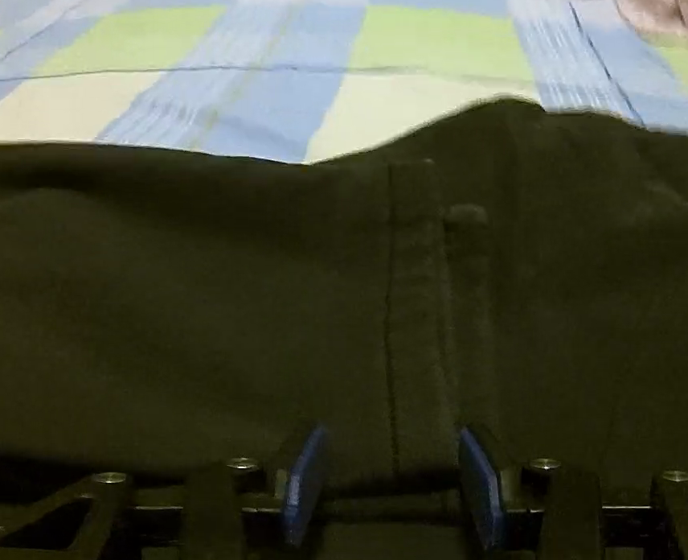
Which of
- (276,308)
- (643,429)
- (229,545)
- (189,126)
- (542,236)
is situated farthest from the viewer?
(189,126)

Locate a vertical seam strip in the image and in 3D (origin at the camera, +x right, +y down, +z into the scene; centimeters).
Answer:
(414, 318), at (2.3, 1.2, 19.4)

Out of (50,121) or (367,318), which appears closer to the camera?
(367,318)

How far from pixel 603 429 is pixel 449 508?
0.196ft

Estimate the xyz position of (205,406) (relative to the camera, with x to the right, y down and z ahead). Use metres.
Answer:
(-0.036, 0.032, 0.151)

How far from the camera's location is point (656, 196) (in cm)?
22.4

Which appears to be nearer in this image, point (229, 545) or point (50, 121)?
point (229, 545)

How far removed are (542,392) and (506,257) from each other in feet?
0.202

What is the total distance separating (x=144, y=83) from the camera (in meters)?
0.463

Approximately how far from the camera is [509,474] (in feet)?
0.320

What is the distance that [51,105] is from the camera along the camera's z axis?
0.446 meters

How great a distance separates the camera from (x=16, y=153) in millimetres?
215

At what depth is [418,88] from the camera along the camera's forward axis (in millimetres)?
429

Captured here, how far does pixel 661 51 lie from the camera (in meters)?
0.506

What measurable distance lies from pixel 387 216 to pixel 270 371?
9.1 centimetres

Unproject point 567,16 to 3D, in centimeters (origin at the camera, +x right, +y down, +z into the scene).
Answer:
(23.3, -28.5, 56.9)

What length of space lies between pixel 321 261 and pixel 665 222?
5.38 inches

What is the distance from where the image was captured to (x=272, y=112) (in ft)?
1.310
